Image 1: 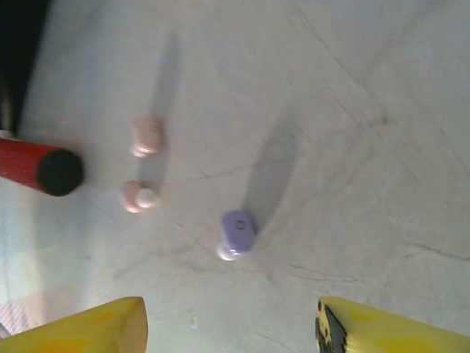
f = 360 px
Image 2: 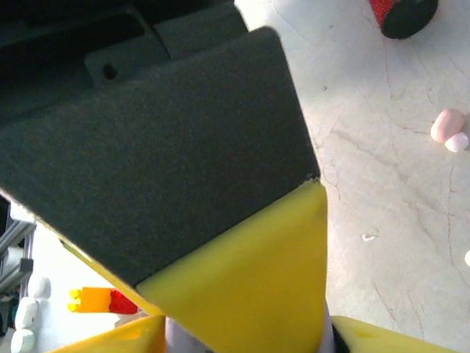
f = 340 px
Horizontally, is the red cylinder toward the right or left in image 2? Right
